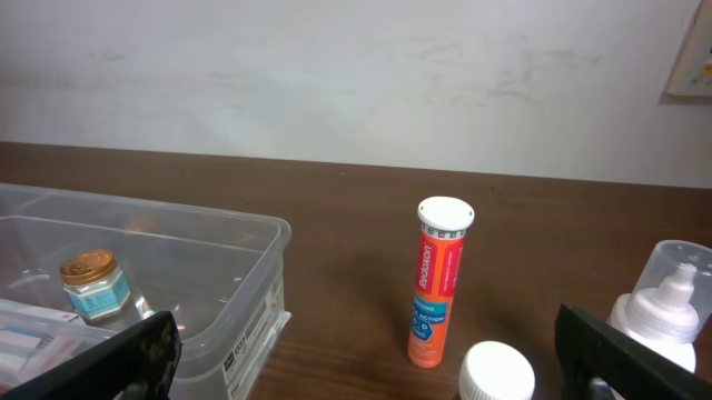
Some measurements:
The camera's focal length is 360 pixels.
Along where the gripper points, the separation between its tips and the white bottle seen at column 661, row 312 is seventy millimetres.
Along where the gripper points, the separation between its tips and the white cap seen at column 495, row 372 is thirty-six millimetres.
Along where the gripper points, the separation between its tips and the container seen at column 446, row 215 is one hundred twenty-five millimetres.
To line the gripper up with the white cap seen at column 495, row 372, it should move sixty millimetres to the right and fifty-eight millimetres down.
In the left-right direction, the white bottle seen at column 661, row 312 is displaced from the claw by one hundred fifty-six millimetres to the right.
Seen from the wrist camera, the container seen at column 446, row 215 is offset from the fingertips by fifty-six millimetres to the right.
